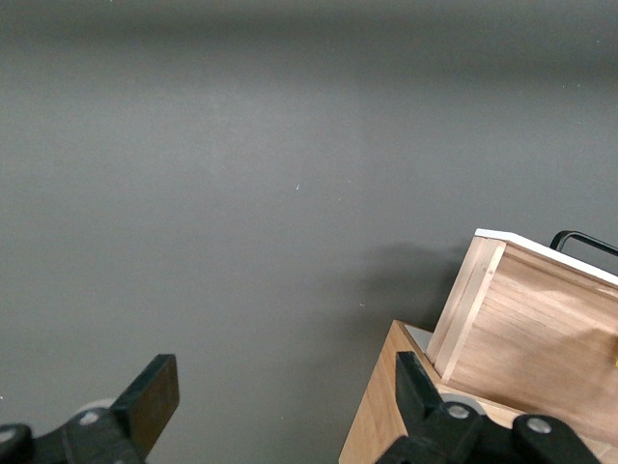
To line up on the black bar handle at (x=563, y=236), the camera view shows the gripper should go up.
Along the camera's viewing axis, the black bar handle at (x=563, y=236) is 16.5 in out.
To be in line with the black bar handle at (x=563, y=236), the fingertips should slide 11.6 in right.
